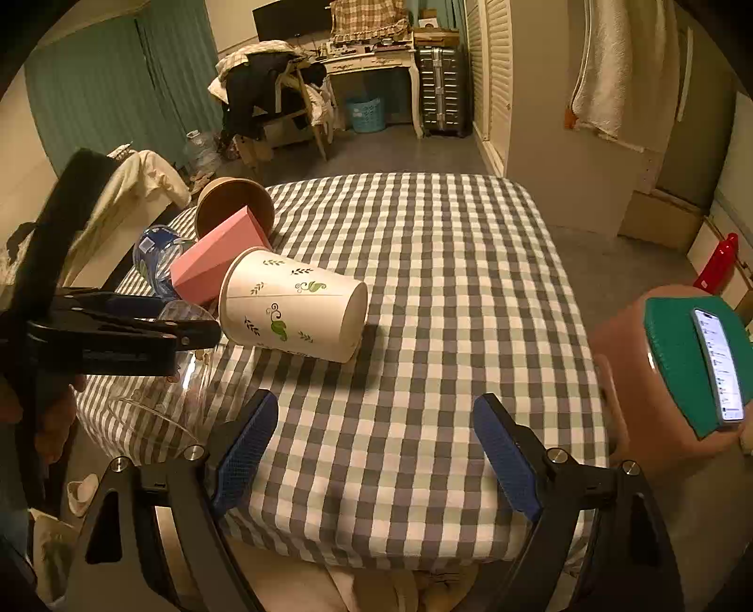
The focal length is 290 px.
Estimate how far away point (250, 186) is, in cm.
25.4
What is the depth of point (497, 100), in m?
1.098
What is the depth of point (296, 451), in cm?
15.7
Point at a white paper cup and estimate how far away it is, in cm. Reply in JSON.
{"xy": [281, 302], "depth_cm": 15.8}
